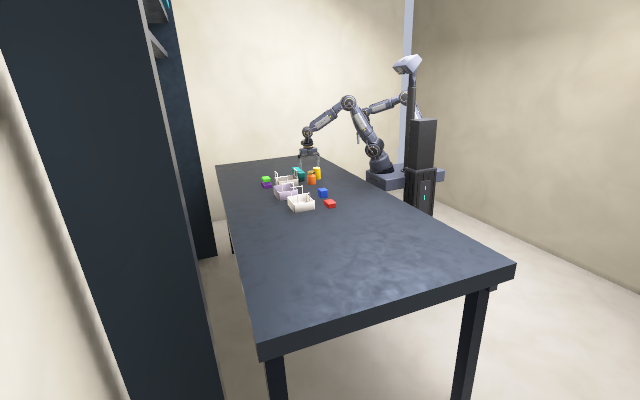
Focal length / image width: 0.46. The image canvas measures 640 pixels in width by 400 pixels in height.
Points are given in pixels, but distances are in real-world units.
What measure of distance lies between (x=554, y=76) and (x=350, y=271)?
253.1 cm

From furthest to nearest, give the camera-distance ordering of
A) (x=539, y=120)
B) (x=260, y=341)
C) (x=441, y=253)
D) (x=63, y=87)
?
(x=539, y=120) > (x=441, y=253) > (x=260, y=341) > (x=63, y=87)

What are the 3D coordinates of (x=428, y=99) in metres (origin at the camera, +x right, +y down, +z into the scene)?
(1.353, -1.253, 3.841)

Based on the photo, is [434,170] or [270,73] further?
[270,73]

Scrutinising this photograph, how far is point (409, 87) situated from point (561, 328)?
1.768 m

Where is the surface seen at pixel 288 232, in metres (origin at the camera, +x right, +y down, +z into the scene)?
(-0.147, 0.151, 1.436)

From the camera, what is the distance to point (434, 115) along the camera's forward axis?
378.8cm

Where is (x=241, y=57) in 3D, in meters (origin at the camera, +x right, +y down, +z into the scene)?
(-0.827, -1.501, 3.245)

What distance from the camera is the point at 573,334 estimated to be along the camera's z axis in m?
1.870

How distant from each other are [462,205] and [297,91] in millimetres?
2332

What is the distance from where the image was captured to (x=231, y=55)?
320.6cm

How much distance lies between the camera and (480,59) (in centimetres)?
305.6

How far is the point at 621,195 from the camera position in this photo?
2.173 metres

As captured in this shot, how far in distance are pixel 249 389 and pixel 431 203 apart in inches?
59.60

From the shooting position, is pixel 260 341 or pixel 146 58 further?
pixel 260 341

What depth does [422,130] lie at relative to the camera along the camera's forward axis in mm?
1806

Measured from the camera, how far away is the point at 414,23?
385.3cm

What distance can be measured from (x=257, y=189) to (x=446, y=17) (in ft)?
9.653

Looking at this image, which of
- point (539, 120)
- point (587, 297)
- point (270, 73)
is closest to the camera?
point (587, 297)

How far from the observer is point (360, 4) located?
349.9 centimetres

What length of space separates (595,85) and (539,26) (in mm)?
680

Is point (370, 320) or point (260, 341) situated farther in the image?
point (370, 320)

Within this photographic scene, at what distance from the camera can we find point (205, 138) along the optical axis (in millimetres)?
3371
